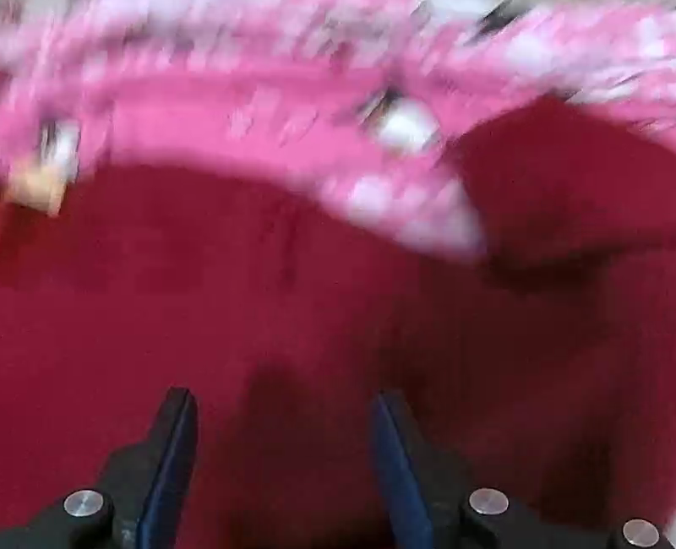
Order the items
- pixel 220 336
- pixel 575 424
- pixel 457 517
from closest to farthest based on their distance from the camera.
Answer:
pixel 457 517
pixel 575 424
pixel 220 336

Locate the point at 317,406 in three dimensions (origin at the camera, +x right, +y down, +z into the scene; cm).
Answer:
(-0.6, 4.1, 15.7)

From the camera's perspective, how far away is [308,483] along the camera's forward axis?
139 millimetres

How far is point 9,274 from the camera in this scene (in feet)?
0.71

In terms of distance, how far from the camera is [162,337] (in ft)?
0.59

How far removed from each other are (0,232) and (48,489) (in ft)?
0.50

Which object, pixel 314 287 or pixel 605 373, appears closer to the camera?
pixel 605 373

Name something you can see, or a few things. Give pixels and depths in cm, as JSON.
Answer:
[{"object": "red garment", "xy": [271, 315], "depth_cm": 17.9}]

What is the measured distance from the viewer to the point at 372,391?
0.16 m

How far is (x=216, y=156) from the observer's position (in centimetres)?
23.2

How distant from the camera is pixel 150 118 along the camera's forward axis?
0.798 feet

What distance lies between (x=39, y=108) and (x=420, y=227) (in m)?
0.22

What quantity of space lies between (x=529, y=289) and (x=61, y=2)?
0.28m

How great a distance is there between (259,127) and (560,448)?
185 millimetres

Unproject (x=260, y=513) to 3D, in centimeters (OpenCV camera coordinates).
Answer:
(-2.0, 6.7, 13.5)

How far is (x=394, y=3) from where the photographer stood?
0.20m

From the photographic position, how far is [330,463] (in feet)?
0.47

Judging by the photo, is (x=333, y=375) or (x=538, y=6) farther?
(x=538, y=6)
